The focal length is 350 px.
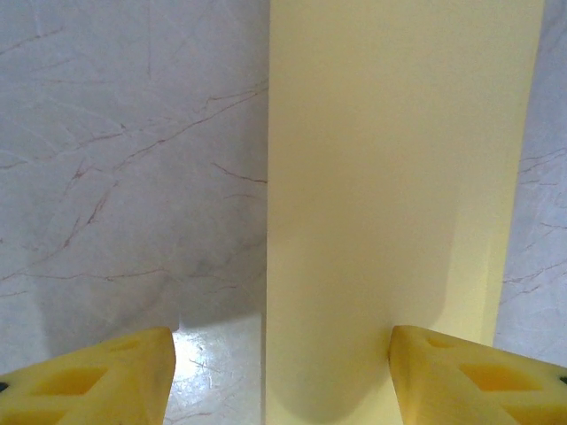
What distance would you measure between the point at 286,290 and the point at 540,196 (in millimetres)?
99

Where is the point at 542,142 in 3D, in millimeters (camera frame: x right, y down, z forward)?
(91, -24, 119)

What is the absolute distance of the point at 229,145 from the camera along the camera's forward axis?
96 millimetres

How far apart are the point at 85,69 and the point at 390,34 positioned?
8.1 centimetres

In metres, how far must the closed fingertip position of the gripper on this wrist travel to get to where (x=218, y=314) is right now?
0.023

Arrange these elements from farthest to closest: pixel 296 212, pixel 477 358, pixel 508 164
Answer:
1. pixel 508 164
2. pixel 296 212
3. pixel 477 358

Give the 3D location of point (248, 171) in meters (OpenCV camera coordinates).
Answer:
(-0.008, -0.012, 0.099)

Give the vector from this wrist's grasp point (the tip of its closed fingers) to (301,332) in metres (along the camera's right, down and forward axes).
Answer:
(0.006, 0.000, 0.009)

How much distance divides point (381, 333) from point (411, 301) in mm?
14

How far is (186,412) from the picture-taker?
11.0cm

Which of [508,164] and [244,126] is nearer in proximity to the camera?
[244,126]

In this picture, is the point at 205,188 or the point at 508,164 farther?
the point at 508,164

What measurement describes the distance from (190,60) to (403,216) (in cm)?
7.3

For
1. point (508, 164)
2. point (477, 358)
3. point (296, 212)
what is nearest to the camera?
point (477, 358)

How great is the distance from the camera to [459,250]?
110mm

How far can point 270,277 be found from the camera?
102 mm

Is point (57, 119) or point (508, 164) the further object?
point (508, 164)

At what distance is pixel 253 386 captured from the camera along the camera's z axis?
0.113m

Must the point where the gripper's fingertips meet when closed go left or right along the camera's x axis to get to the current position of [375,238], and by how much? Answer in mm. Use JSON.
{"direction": "right", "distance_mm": 27}

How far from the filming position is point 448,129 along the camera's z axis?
0.104 meters

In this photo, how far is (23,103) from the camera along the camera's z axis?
8.4cm

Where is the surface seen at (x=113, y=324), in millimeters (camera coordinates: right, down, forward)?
(-47, 32, 99)

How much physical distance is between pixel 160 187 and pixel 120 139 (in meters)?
0.016

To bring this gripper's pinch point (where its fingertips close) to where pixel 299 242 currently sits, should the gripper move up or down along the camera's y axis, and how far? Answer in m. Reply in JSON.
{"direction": "up", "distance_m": 0.027}

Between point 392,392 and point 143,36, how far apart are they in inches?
5.01

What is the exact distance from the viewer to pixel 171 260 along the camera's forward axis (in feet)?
0.326

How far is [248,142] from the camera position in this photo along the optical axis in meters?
0.097
